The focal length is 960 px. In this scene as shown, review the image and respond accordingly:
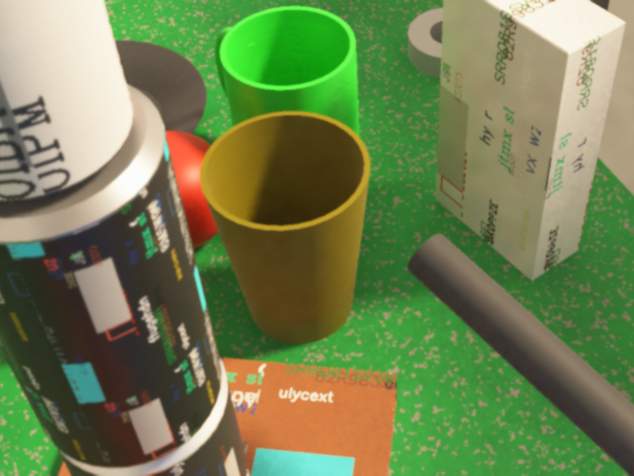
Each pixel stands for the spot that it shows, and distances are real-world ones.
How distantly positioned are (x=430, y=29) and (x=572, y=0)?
0.822ft

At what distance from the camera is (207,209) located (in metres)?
0.579

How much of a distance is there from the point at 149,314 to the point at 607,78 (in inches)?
12.32

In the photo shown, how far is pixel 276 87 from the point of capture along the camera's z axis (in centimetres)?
54.9

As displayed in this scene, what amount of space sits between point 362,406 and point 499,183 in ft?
0.505

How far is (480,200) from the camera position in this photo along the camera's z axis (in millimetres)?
588

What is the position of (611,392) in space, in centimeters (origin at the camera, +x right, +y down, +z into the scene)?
(11.8, 6.2, 38.3)

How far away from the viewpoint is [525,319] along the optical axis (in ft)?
1.306

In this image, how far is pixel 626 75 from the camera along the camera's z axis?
3.683 feet

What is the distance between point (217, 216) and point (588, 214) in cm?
26.0

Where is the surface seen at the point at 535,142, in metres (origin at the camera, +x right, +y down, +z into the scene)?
(0.117, -0.051, 0.513)

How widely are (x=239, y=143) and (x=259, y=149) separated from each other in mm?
15

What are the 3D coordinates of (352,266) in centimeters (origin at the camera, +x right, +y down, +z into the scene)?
(1.9, 1.6, 53.0)

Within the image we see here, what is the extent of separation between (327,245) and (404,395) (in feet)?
0.344

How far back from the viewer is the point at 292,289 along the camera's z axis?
1.688 feet

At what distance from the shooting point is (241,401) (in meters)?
0.526

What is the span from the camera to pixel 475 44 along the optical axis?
0.516m

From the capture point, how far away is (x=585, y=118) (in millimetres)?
504
